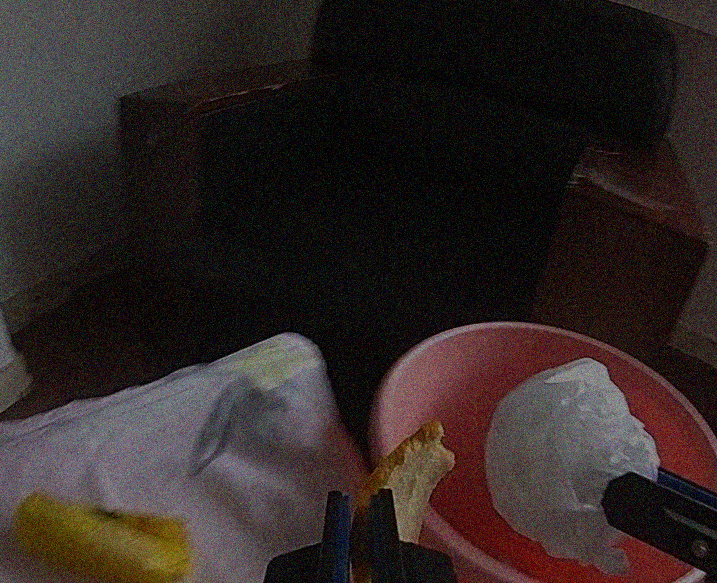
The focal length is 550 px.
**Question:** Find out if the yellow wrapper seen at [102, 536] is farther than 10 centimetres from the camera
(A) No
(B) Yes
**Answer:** B

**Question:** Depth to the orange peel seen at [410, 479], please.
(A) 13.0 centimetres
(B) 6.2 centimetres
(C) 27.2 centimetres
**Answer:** A

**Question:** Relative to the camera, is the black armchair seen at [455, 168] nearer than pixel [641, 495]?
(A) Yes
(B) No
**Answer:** B

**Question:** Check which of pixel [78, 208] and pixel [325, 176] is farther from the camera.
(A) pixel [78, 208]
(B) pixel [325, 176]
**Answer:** A

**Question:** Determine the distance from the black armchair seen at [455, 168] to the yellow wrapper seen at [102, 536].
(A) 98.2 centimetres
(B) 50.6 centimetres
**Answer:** A

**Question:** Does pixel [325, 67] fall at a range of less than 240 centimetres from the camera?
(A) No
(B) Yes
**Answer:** B

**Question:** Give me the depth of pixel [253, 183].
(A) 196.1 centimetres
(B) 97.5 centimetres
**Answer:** B

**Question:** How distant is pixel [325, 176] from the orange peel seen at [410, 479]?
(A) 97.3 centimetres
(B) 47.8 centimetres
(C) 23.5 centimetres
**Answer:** A

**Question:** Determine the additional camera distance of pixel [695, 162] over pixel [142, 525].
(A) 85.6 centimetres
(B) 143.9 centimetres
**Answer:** A

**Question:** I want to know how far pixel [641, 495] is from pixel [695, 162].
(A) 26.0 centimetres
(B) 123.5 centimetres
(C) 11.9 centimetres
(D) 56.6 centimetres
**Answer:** B

